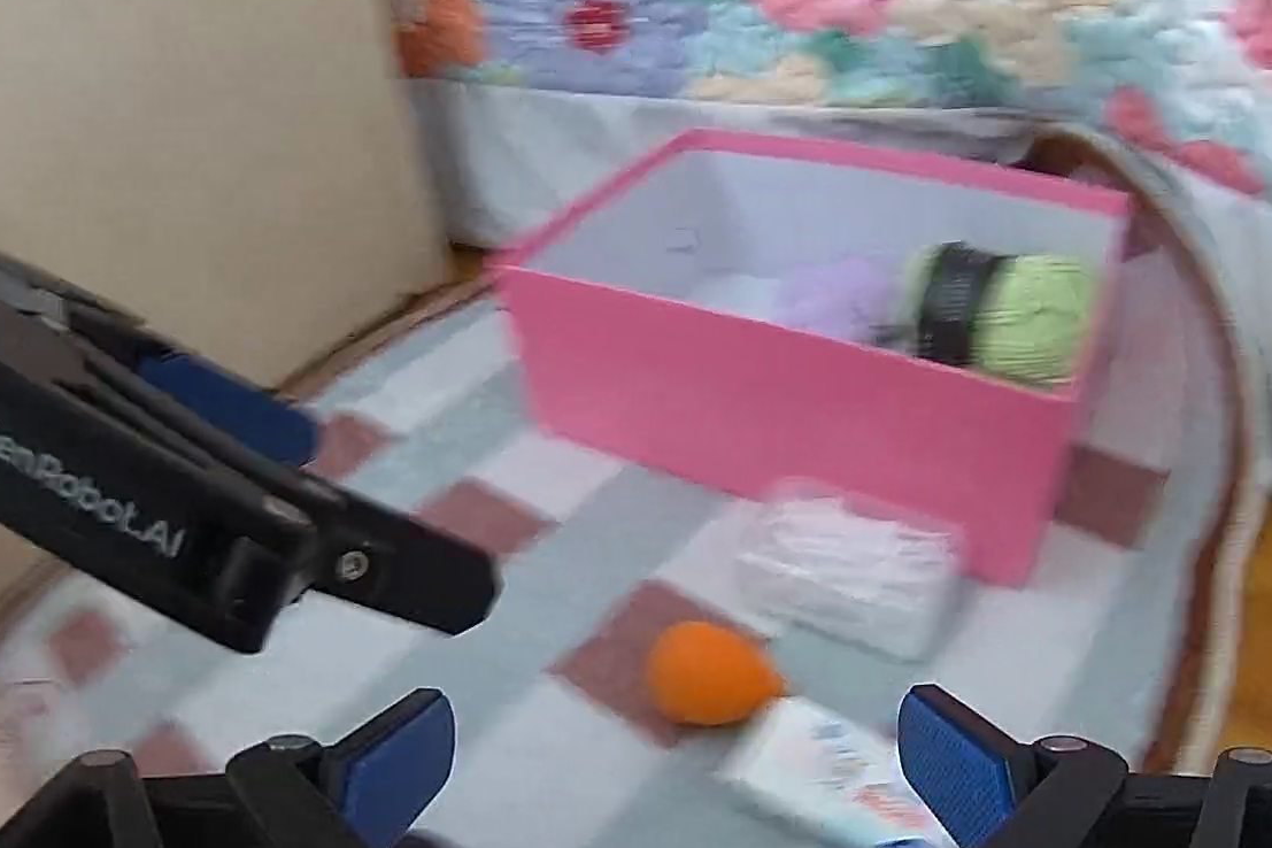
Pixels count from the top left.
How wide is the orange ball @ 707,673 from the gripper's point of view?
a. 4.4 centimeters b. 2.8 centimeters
a.
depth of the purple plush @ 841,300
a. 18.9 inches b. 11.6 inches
a.
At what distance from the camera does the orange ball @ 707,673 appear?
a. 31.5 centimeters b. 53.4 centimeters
a.
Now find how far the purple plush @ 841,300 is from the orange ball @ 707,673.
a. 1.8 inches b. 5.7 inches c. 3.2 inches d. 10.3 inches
d.
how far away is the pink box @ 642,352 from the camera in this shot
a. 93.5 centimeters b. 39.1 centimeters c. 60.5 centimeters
b.
